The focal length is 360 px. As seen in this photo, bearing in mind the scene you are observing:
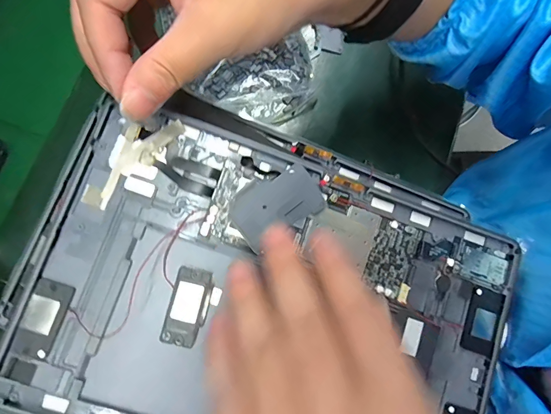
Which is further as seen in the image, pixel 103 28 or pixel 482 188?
pixel 482 188

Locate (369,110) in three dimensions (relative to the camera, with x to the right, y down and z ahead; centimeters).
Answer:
(10.3, -10.5, 39.6)

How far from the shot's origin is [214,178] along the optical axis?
0.202 metres

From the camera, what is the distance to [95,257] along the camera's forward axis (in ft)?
0.627

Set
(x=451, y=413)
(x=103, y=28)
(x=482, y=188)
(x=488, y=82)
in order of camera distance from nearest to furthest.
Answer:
(x=103, y=28) < (x=451, y=413) < (x=488, y=82) < (x=482, y=188)

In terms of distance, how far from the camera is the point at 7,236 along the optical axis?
33.4cm

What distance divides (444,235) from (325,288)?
4.44 inches

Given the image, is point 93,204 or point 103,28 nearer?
point 103,28

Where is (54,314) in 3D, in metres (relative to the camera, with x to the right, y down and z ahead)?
(-0.111, 0.054, 0.183)

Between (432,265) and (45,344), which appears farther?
(432,265)

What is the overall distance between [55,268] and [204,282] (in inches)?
2.96

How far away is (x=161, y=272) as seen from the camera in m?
0.196

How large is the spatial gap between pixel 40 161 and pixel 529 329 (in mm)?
420

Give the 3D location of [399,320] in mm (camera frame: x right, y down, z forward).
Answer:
(71, 65, 209)

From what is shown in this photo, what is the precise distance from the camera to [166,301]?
0.194m

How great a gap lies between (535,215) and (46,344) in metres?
0.305

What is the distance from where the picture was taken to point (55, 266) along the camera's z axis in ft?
0.609

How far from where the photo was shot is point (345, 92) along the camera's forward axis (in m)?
0.394

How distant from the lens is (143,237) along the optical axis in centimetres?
19.6

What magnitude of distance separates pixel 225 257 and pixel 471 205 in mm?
243

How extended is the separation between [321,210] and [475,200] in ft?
0.638

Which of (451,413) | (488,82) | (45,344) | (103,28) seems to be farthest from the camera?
(488,82)

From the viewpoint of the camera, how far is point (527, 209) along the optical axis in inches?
10.32
